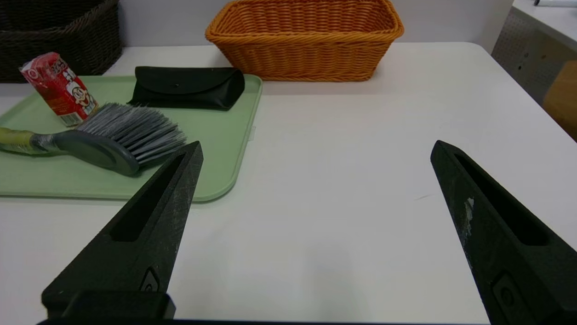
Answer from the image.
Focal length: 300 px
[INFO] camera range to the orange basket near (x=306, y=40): 41.1 centimeters.
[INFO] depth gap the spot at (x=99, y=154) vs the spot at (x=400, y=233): 6.1 centimeters.
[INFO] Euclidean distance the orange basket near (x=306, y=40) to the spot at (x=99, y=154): 29.7 centimeters.
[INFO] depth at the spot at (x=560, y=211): 28.2 centimeters.
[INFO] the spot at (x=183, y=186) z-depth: 9.9 centimeters.
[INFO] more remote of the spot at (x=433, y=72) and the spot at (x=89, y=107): The spot at (x=433, y=72).
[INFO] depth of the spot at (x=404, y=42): 59.1 centimeters.
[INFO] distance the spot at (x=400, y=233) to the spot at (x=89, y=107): 44.9 centimeters.
